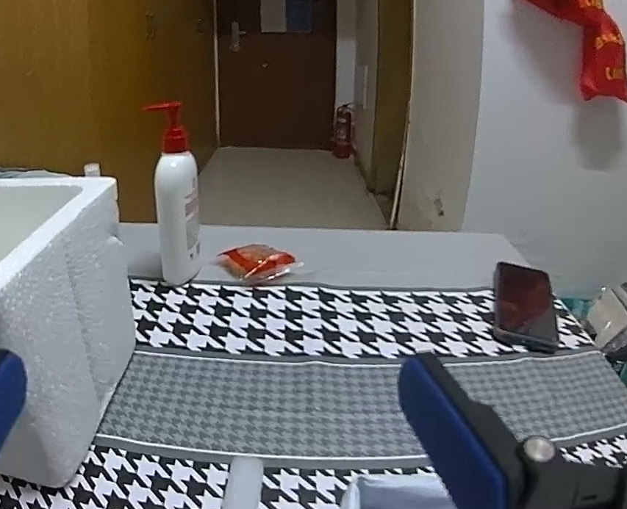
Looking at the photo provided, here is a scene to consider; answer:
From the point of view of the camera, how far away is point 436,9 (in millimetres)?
1583

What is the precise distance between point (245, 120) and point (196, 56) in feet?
3.281

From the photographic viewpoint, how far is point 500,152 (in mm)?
1371

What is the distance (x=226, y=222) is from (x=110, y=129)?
1071 mm

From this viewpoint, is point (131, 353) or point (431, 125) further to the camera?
point (431, 125)

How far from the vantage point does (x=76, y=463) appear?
25.1cm

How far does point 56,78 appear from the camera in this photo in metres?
1.289

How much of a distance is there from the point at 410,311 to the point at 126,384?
297 millimetres

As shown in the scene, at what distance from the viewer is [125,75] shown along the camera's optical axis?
1.626 meters

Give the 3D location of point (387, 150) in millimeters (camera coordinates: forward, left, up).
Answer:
(2888, -503, 669)

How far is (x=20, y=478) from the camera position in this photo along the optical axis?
0.231m

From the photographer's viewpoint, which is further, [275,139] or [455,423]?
[275,139]

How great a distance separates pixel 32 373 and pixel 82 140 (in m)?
1.452

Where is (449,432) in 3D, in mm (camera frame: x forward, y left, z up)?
(91, -31, -39)

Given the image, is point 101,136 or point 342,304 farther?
point 101,136

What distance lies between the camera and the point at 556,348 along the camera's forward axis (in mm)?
419

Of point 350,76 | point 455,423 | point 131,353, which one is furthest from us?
point 350,76

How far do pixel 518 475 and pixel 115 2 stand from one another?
6.044 ft

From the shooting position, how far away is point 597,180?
1.420 metres

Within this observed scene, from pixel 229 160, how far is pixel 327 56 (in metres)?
1.264

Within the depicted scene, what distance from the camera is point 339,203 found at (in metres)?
2.878

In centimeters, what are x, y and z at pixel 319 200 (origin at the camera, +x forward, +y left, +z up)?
(291.9, -4.1, 34.9)

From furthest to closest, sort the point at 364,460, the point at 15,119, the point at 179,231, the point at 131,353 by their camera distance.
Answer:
the point at 15,119 > the point at 179,231 > the point at 131,353 > the point at 364,460
